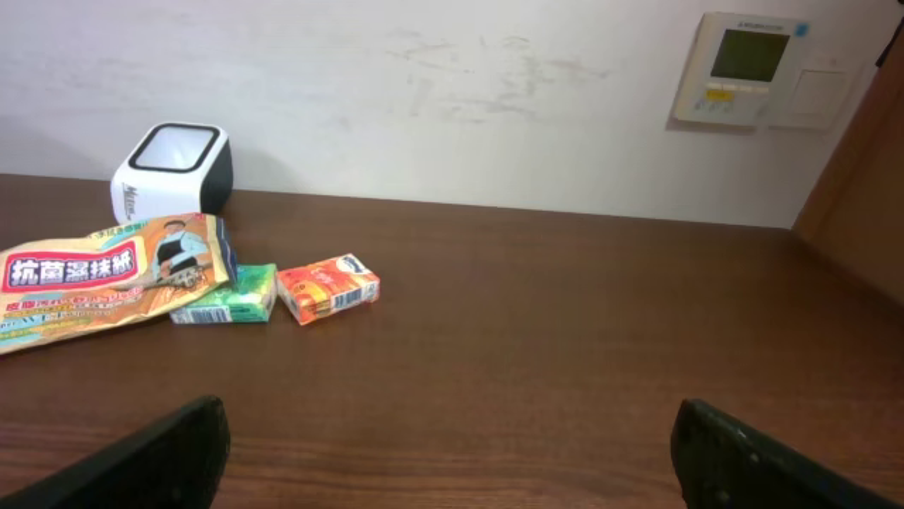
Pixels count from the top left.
Judging by depth from the camera, is the wall thermostat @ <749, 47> farther or closer than the box @ <325, 287>?
Farther.
To reach the box @ <325, 287>, does the wall thermostat need to go left or right, judging by the image?
Left.
Quick one: in the image, is the wall thermostat down or up from the box @ <325, 287>?
Up.
